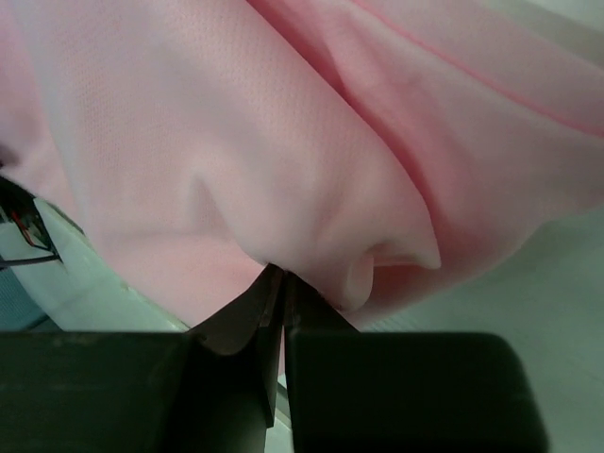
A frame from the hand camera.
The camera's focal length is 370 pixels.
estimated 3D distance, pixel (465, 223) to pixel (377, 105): 41 millimeters.
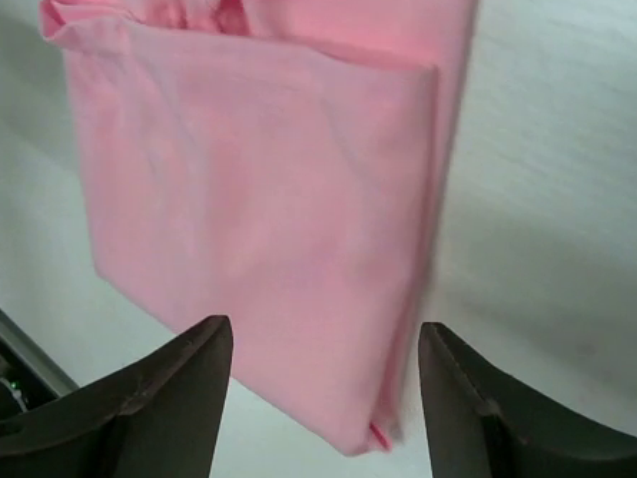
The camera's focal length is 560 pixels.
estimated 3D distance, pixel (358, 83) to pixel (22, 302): 457 millimeters.
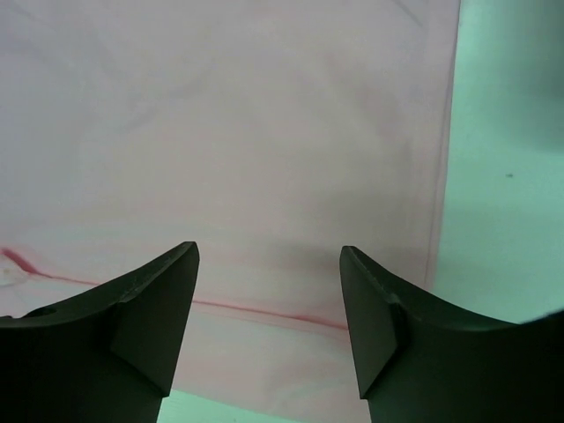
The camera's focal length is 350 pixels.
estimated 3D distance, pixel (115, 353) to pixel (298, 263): 205 millimeters.
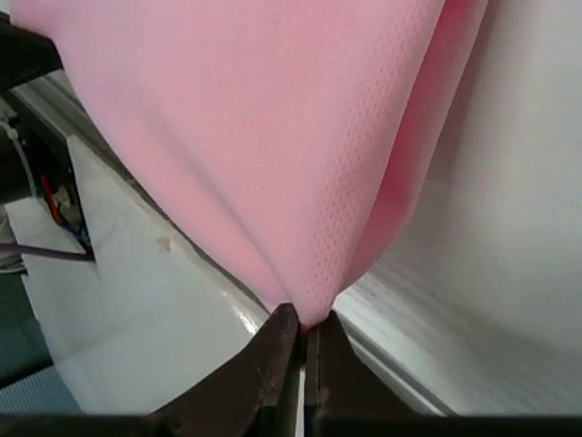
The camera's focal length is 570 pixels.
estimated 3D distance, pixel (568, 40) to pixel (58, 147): 400 millimeters.
